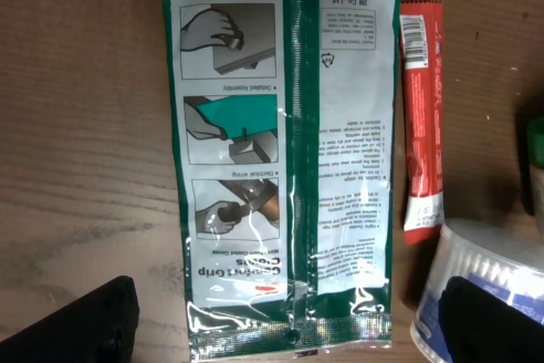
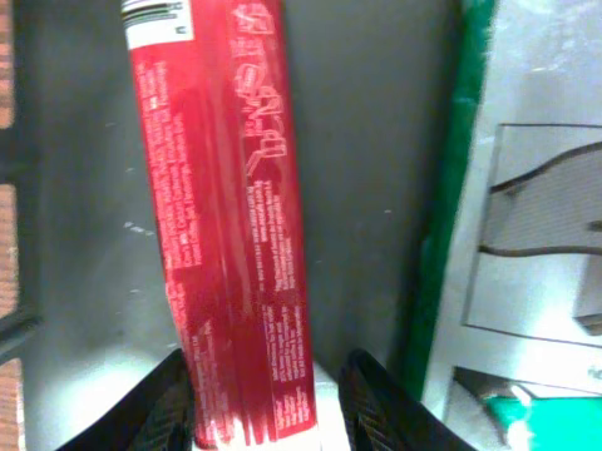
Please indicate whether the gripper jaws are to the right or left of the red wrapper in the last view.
right
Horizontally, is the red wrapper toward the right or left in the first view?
right
